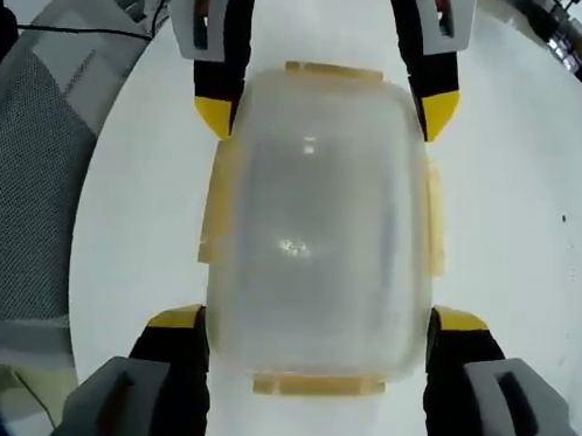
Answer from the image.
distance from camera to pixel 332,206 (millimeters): 160
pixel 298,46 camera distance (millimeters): 227
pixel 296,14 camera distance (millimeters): 244
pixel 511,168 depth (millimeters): 193
